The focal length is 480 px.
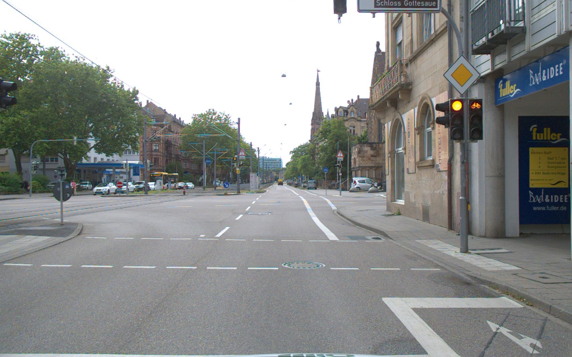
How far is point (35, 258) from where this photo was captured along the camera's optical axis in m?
8.68

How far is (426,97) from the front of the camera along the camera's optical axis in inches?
629

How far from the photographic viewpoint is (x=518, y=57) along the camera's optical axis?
1044 cm

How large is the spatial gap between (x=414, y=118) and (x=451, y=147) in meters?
4.05

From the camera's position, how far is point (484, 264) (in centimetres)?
859

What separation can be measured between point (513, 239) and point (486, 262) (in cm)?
355

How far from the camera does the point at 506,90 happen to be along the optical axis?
1160 cm

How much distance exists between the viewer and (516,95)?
1105 centimetres

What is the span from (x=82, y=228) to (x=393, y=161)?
42.4 ft

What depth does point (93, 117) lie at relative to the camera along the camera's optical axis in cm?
7039

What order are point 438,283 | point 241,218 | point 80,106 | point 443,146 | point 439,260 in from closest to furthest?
point 438,283, point 439,260, point 443,146, point 241,218, point 80,106

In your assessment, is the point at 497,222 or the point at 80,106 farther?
the point at 80,106

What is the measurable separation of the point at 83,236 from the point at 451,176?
32.7 feet

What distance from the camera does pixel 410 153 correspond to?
59.0ft

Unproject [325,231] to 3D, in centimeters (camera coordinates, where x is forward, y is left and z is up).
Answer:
(1455, -106, -161)

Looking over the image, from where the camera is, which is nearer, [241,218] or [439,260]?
[439,260]

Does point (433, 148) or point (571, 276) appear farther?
point (433, 148)

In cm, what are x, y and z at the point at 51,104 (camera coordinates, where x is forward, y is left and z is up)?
(6699, 3336, 944)

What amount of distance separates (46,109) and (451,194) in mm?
64484

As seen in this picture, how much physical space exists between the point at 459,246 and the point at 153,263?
6.69 meters

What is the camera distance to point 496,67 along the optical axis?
11.5 m

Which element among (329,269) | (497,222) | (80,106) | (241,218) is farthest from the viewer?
(80,106)

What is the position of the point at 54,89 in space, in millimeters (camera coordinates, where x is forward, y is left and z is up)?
(65541, 32142, 11241)
